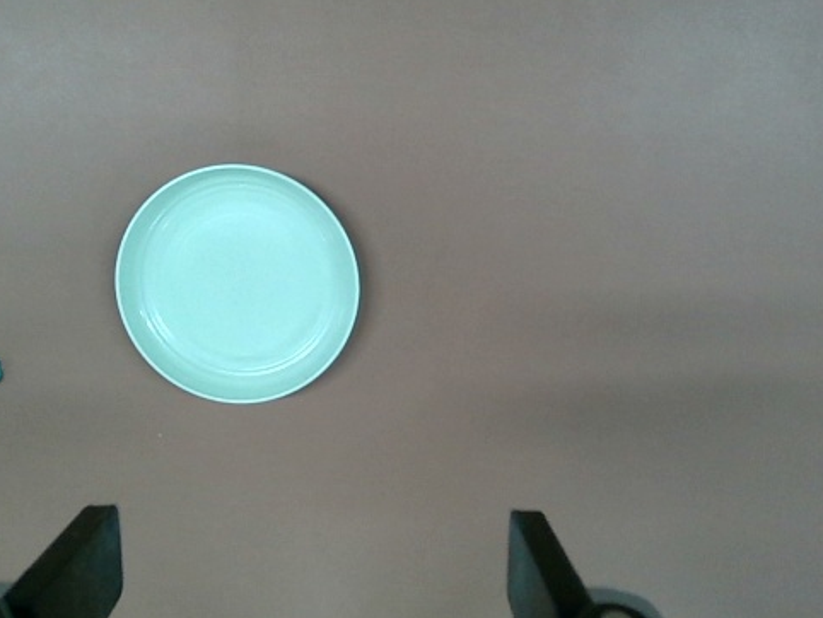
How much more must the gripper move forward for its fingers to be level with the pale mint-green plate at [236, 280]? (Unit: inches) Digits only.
15.7

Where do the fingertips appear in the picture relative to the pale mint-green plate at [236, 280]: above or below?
below

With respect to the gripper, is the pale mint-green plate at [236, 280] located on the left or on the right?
left

